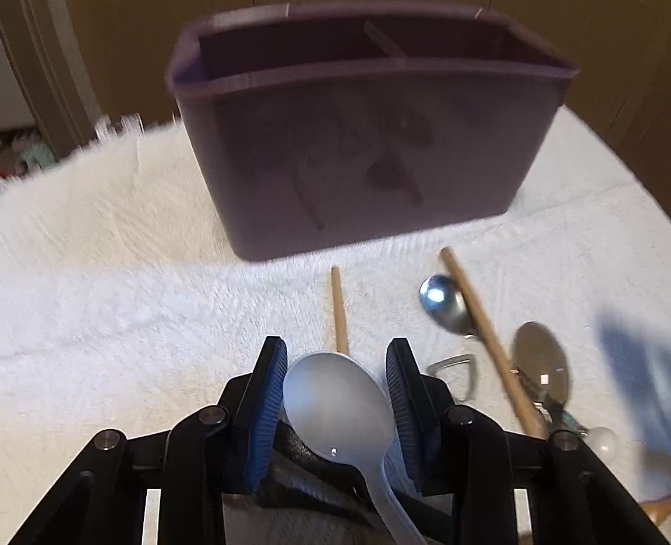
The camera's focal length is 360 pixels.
[INFO] camera-to-spot at pixel 46,253 distance: 190 millimeters
[INFO] the spot at pixel 499,166 depth: 172 millimeters
[INFO] measured depth of the spot at pixel 152,40: 609 millimeters
